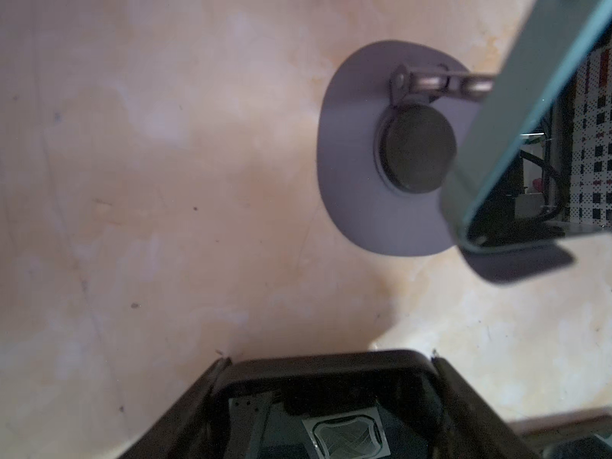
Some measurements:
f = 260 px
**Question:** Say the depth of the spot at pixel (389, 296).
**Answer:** About 10.9 centimetres from the camera.

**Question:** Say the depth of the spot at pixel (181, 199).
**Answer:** About 9.1 centimetres from the camera.

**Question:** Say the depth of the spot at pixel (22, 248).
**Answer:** About 8.5 centimetres from the camera.

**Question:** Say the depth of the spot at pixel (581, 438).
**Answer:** About 12.9 centimetres from the camera.

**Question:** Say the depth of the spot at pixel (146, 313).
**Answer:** About 9.3 centimetres from the camera.

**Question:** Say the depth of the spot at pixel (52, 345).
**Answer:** About 8.9 centimetres from the camera.

